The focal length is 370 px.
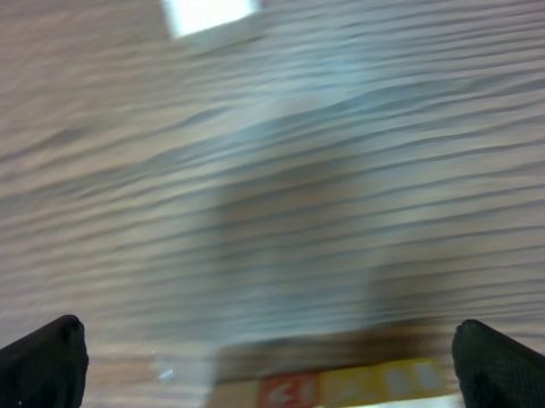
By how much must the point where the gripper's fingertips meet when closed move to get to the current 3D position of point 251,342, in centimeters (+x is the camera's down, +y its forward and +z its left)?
(4.1, 10.4, 1.3)

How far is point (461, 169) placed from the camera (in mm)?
174

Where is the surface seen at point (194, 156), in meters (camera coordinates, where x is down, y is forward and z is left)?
(-0.024, 0.188, 0.039)

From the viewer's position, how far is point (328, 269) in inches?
7.41

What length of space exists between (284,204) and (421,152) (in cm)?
7.1

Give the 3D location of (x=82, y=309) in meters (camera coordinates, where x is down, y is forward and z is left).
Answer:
(0.060, 0.207, 0.107)

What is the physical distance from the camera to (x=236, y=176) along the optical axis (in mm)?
187

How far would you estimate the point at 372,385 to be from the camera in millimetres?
176

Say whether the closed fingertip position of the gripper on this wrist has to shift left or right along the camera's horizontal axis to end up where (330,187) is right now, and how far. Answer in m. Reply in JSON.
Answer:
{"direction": "right", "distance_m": 0.028}

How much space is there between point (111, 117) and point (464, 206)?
0.598 feet

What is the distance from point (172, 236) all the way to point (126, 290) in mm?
41

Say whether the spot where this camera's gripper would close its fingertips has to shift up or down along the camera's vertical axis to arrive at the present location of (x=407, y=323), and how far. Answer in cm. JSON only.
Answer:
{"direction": "down", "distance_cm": 2.7}

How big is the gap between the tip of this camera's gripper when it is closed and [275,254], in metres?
0.096

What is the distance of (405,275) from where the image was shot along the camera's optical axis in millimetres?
185

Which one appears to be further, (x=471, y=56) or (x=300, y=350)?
(x=300, y=350)

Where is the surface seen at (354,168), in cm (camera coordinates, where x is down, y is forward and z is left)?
(-1.8, 18.0, -4.0)

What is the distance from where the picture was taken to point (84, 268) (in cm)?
20.4

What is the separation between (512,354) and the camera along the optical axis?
73 millimetres

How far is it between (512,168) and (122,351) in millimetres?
226

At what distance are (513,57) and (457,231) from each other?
0.084m

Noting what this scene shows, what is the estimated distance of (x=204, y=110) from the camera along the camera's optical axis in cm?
18.4

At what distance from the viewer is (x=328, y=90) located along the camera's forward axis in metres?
0.176

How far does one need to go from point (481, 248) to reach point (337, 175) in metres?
0.080

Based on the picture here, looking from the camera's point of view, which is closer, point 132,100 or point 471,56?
point 471,56
